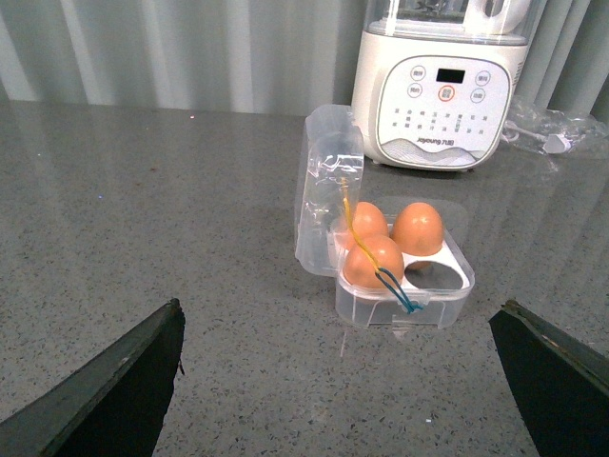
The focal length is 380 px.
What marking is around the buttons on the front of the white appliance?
A thin curved outline
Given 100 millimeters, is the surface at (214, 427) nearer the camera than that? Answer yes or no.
No
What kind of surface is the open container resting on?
A dark grey speckled tabletop or counter
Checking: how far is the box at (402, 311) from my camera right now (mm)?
About 273 millimeters
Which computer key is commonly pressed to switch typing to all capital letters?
Caps Lock
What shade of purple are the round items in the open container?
They're orange, not purple.
